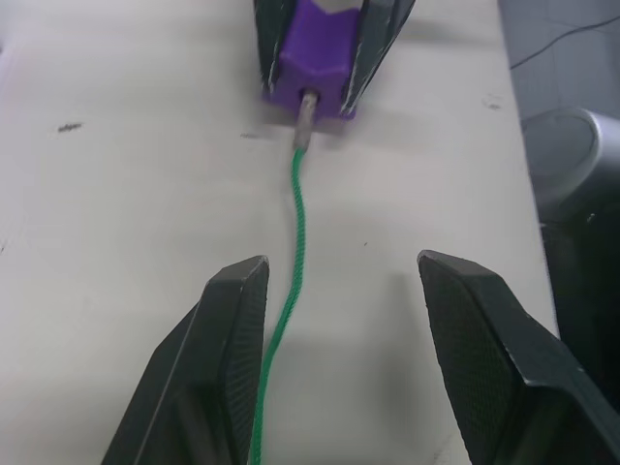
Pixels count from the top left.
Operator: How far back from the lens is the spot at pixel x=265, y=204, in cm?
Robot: 12.2
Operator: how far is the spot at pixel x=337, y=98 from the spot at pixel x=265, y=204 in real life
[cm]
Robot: 4.0
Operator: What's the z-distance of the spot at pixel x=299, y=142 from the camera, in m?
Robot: 0.125
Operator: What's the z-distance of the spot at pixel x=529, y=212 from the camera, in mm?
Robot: 131
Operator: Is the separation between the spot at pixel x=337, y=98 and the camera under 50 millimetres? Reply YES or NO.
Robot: NO
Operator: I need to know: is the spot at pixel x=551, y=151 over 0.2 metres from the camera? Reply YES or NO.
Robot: YES
